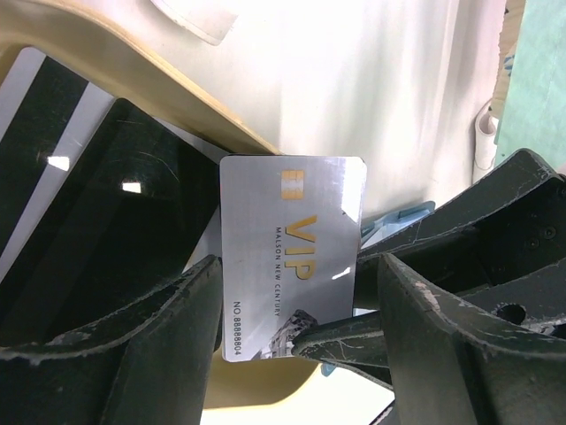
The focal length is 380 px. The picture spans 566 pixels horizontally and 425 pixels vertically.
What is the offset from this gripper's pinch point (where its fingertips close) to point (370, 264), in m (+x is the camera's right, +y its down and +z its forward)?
(0.031, 0.003, 0.012)

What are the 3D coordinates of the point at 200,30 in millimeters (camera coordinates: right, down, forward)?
(-28, -62, 132)

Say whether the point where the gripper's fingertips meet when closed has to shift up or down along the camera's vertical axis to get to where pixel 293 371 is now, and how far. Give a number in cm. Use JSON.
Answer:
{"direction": "down", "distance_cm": 5.8}

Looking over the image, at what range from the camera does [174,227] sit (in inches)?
6.00

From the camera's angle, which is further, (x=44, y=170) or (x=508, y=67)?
(x=508, y=67)

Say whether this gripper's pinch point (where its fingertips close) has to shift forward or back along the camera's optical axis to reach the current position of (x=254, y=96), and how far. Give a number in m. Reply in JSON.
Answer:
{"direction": "forward", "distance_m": 0.035}

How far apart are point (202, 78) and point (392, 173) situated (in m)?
0.185

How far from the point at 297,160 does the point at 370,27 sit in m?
0.153

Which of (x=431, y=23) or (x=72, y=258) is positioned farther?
(x=431, y=23)

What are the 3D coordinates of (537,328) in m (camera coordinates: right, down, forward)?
(0.087, 0.040, 0.125)

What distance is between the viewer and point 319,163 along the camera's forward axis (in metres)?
0.141

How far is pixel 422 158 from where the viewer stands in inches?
13.24

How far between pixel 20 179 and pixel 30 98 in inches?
0.92

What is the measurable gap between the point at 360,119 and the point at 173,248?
15.8 cm

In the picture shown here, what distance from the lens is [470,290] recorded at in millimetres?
170

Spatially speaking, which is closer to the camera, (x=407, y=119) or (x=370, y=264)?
(x=370, y=264)

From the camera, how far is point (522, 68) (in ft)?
0.949

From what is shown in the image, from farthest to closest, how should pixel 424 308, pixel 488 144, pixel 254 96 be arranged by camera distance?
pixel 488 144 → pixel 254 96 → pixel 424 308

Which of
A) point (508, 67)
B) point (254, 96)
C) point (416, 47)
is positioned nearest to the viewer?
point (254, 96)

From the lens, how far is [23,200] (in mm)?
116

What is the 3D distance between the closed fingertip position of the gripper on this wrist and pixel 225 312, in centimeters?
3.5

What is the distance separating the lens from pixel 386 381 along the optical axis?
0.158 meters

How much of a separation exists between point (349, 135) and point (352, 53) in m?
0.050

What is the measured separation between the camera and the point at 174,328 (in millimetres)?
93

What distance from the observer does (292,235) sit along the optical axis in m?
0.147

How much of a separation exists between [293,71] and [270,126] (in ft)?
0.105

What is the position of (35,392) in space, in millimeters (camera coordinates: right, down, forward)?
(-32, 23, 50)
